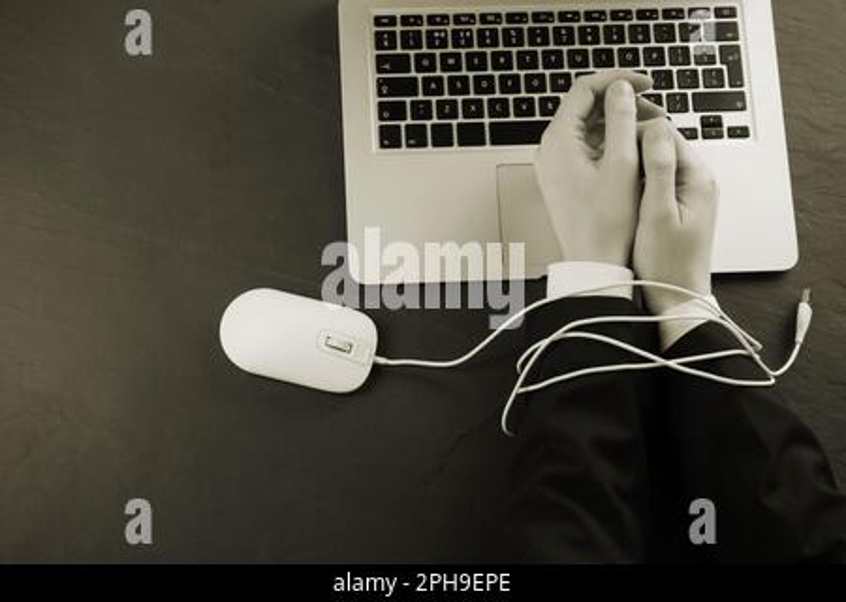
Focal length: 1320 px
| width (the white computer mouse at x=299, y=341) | 6 cm |
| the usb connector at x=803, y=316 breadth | 1 cm |
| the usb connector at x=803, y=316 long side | 4 cm |
